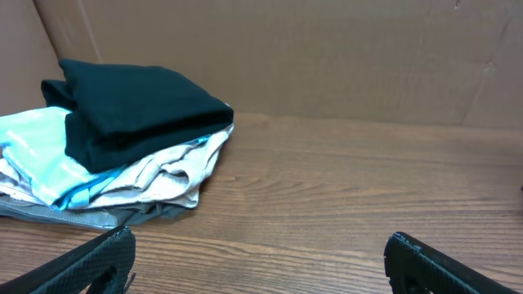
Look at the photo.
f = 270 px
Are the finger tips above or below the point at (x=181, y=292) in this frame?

Above.

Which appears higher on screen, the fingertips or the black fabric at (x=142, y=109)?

The black fabric at (x=142, y=109).

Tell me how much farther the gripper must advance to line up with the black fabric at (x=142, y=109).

Roughly 9.9 inches.

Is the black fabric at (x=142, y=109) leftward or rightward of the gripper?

Left.

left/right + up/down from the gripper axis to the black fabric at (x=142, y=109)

Left 6.0 inches; down 1.3 inches.

